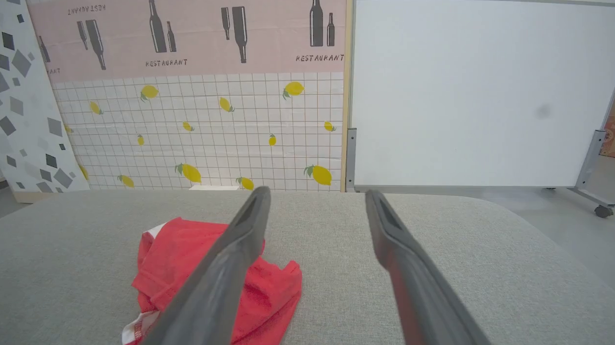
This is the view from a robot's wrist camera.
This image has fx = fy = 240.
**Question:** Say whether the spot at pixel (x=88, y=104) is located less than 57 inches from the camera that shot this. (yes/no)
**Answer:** yes

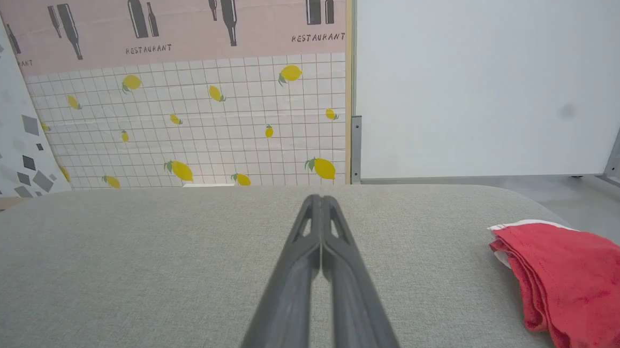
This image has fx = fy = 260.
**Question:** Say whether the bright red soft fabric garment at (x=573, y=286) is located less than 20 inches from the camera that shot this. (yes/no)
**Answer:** yes

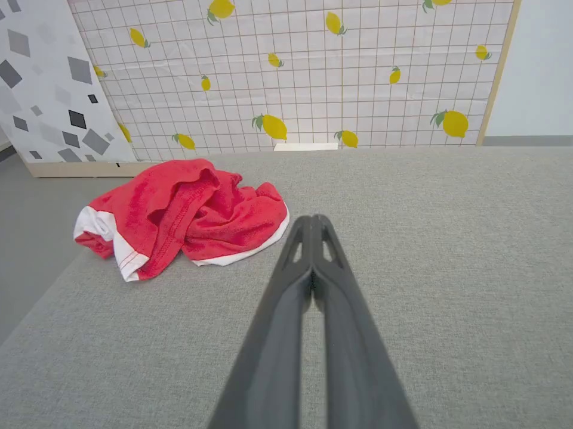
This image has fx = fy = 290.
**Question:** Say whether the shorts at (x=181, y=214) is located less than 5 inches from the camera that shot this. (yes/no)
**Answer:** no

